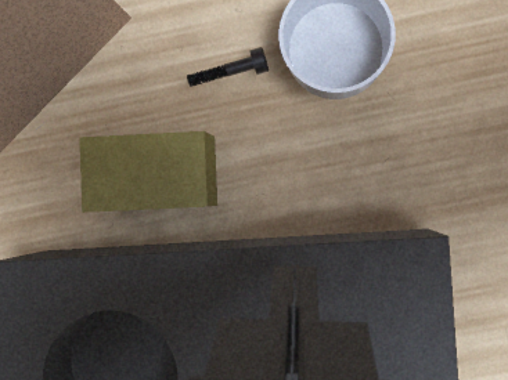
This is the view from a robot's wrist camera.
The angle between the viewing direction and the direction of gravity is 7°.
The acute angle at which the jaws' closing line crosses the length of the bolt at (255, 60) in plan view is 17°.
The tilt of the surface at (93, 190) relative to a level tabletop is 0°.
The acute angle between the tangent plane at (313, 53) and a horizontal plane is 0°.
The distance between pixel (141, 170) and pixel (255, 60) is 0.068 m.
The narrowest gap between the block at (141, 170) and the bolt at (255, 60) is 0.022 m.
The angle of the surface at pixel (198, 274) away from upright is 90°.
